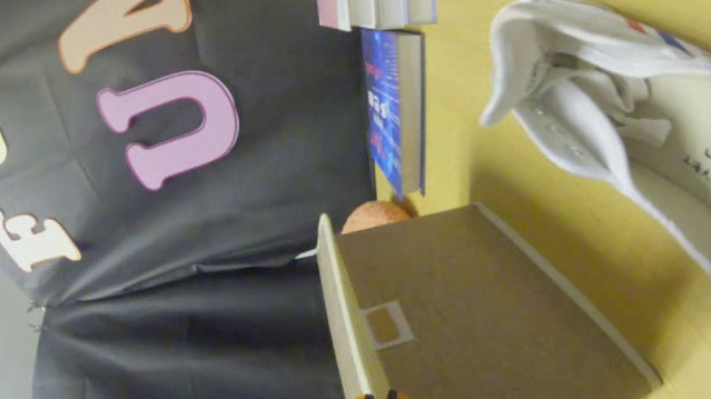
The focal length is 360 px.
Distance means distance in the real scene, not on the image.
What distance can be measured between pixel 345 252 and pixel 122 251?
93.4 cm

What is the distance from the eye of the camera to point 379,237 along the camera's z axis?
0.308 m

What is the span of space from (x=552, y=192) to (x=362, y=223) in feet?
1.315

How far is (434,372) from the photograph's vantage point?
0.573ft

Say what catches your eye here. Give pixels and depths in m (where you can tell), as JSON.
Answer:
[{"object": "storage box", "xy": [493, 346], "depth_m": 0.187}, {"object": "bench", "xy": [699, 379]}]

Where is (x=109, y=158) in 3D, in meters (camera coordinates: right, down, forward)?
(-0.623, -0.150, 0.776)

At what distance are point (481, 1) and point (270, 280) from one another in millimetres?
893

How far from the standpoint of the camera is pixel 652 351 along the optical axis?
152 mm

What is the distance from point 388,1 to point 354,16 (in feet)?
0.141

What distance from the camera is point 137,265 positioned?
954 mm

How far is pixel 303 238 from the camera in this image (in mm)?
1021

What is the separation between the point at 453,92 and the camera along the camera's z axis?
380 millimetres

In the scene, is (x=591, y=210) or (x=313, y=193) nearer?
(x=591, y=210)

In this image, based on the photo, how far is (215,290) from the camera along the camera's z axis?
3.077ft

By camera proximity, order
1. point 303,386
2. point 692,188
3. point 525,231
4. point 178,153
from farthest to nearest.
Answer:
point 178,153 > point 303,386 > point 525,231 > point 692,188

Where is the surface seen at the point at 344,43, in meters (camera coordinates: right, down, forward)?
(-0.032, -0.413, 0.770)

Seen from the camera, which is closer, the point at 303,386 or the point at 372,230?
the point at 372,230

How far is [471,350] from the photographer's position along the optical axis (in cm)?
18.6
